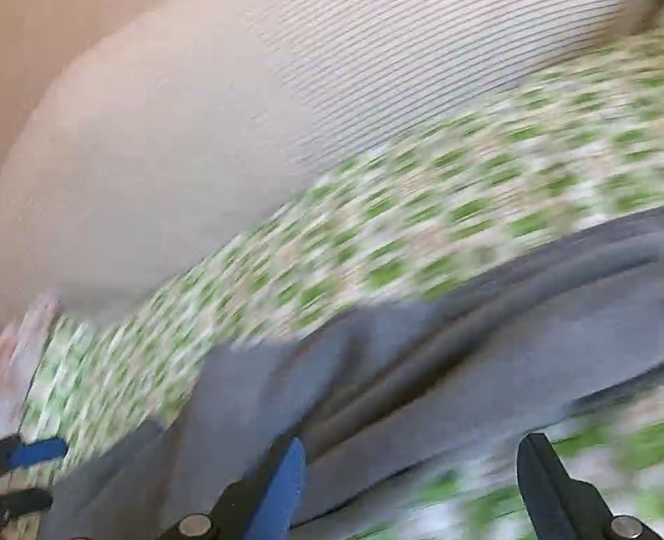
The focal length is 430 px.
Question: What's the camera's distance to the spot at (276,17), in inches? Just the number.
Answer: 19.3

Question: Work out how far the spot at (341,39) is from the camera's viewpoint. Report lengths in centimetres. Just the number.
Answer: 50.2

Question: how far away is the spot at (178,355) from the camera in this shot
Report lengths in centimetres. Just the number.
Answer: 52.6

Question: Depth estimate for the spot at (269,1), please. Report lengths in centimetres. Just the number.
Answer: 47.9

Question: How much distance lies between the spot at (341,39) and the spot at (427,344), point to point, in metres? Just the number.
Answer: 0.436

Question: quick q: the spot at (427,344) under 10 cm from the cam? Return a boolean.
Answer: false

